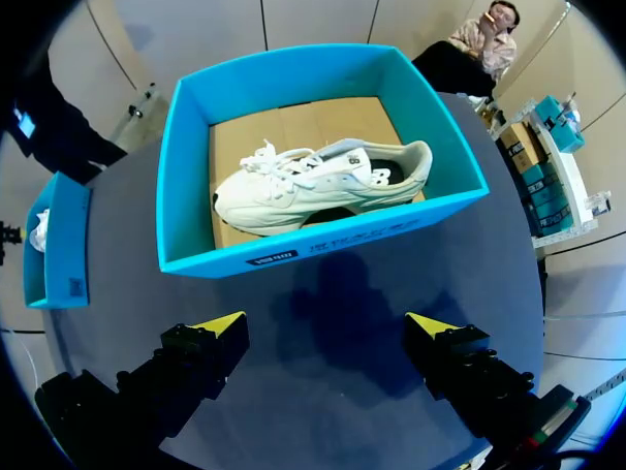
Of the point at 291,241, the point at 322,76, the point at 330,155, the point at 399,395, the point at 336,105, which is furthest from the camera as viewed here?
the point at 336,105

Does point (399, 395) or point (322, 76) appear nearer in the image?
point (399, 395)

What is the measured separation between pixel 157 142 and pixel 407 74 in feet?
1.70

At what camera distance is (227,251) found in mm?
176

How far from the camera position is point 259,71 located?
273 mm

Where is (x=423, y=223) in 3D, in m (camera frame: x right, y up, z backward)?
(0.155, 0.017, -0.280)

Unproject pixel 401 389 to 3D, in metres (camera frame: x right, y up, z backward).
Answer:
(0.141, -0.255, -0.269)

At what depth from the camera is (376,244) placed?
1.057 feet

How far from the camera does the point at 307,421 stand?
257 millimetres

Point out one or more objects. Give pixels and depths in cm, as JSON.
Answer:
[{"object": "white sneaker", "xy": [322, 186], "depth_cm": 22.8}]

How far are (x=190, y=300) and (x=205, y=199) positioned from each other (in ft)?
0.53

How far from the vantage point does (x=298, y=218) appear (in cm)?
27.8

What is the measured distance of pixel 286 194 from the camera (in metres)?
0.24

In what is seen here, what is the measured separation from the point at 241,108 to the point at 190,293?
0.34 m

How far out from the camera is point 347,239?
0.24 metres

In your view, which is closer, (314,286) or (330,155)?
(330,155)

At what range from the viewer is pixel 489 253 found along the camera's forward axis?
0.32 metres

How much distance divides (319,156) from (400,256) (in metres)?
0.19
